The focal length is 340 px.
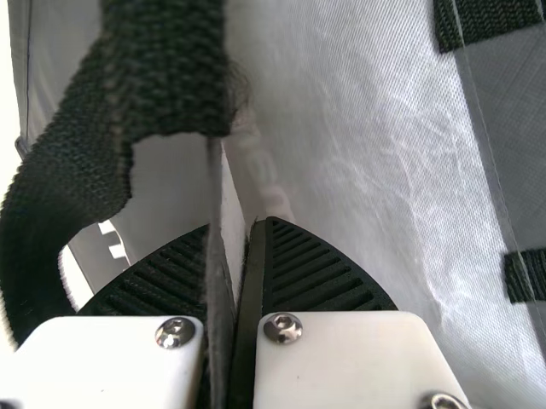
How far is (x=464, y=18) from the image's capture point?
0.419 feet

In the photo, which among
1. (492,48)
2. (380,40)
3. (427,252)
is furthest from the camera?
(427,252)

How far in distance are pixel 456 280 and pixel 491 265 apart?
2.0 cm

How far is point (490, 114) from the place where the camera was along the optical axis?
0.14 m

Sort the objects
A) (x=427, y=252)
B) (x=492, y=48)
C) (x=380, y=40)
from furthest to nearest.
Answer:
(x=427, y=252) → (x=380, y=40) → (x=492, y=48)

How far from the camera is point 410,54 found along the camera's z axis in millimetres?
144

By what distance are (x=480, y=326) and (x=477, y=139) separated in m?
0.10

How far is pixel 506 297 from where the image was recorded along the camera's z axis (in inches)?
6.17

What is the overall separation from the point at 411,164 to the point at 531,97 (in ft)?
0.17

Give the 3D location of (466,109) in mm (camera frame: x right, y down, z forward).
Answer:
(81, -40, 140)

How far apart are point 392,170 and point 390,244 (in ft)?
0.14

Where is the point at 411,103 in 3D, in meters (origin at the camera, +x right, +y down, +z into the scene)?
(0.063, -0.046, 0.152)

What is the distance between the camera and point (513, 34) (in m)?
0.12

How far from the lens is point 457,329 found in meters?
0.18

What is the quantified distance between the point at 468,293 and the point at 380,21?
137 millimetres

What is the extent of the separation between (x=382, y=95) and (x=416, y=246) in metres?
0.08

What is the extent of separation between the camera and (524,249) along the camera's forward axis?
0.470ft

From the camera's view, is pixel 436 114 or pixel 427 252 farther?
pixel 427 252

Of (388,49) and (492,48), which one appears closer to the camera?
(492,48)

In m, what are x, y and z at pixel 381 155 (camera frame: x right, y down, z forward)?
(0.055, -0.025, 0.171)

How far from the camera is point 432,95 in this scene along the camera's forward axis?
0.14m

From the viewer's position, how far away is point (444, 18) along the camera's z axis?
131 millimetres
